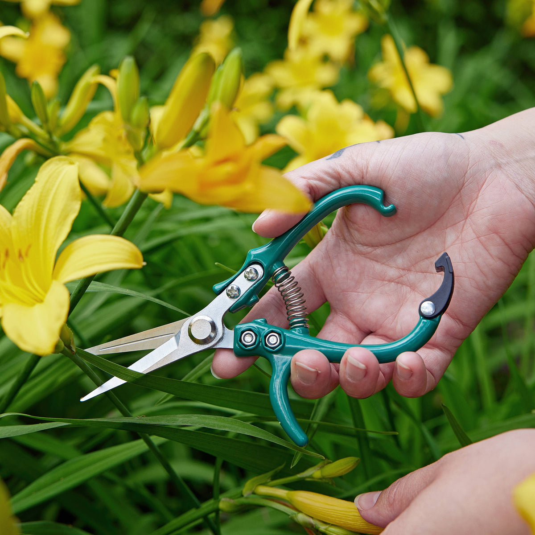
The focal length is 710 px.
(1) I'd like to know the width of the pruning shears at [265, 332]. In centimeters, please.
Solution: Just about 9.7 cm.
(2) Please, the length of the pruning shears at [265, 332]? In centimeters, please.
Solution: close to 19.2 cm
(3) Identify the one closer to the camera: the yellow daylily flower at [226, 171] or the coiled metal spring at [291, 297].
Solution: The yellow daylily flower is in front.
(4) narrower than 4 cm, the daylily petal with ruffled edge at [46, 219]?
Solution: yes
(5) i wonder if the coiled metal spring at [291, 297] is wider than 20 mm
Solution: no
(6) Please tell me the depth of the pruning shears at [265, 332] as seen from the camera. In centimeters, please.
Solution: It's roughly 34.7 cm from the lens.
